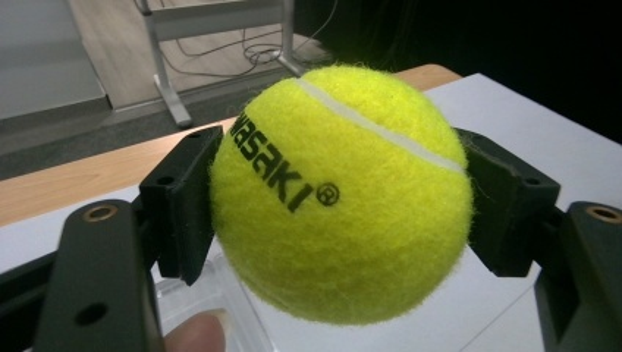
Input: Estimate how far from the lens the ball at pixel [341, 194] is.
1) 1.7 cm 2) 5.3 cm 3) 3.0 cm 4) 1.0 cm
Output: 2) 5.3 cm
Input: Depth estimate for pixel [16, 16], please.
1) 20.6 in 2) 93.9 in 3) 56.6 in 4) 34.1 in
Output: 3) 56.6 in
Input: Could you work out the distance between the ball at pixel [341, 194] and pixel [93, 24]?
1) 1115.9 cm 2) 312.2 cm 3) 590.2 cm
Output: 2) 312.2 cm
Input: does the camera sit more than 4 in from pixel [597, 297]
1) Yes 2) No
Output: 2) No
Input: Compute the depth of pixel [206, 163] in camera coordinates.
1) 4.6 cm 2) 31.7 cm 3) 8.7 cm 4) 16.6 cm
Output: 3) 8.7 cm
